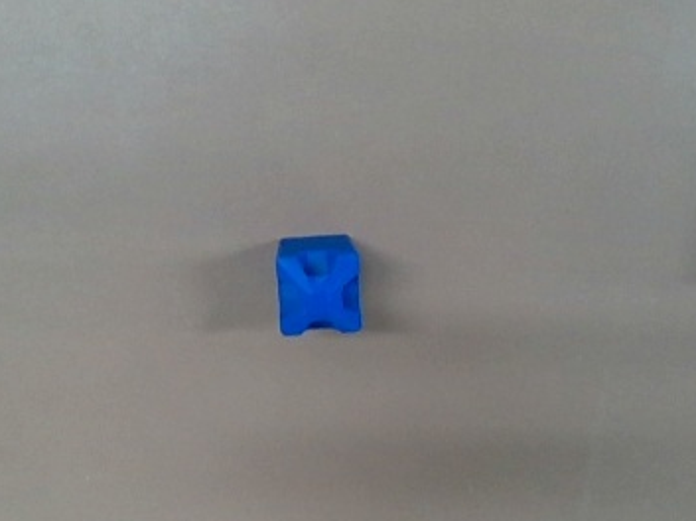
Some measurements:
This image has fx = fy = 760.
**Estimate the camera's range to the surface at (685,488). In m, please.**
0.545

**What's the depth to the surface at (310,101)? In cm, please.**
48.7

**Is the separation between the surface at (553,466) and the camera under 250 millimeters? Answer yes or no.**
no

